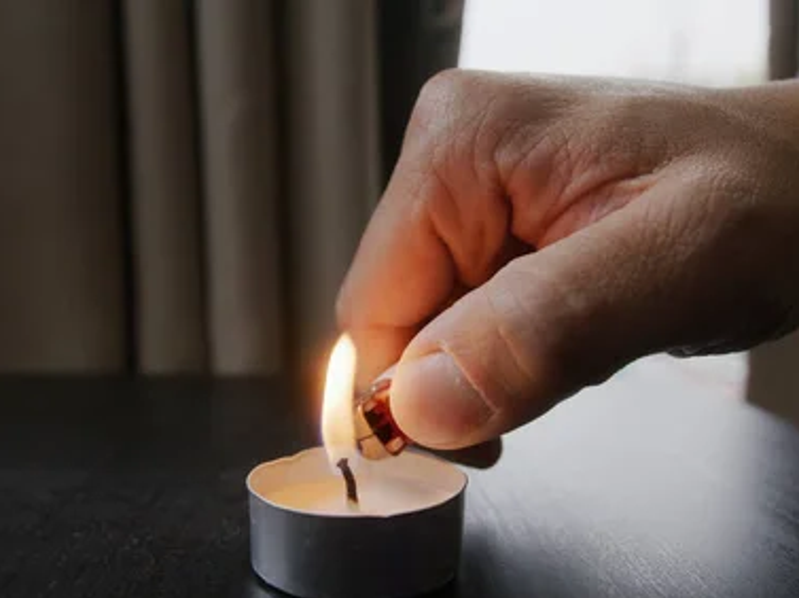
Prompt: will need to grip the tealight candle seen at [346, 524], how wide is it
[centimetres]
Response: About 3.8 cm, judging by the image.

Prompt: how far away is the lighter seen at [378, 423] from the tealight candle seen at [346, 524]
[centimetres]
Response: They're about 3.2 cm apart.

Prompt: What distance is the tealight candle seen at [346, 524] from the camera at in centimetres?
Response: Its depth is about 29.4 cm.

